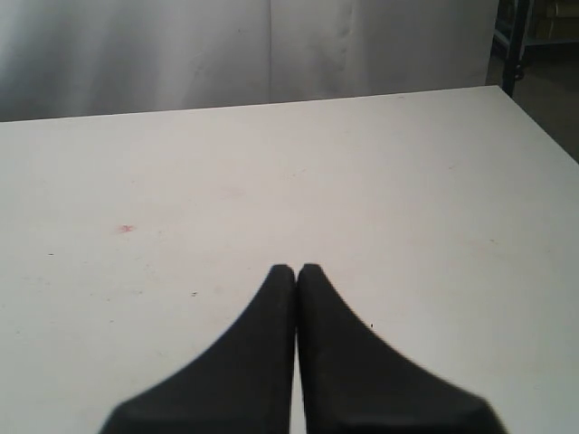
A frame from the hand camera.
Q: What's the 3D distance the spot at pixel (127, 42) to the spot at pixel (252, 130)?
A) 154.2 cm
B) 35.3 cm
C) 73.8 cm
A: B
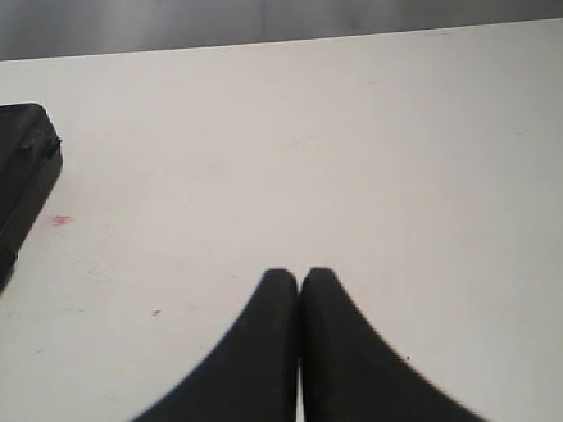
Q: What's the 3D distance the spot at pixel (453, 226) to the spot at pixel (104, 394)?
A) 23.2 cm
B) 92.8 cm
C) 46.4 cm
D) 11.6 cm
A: A
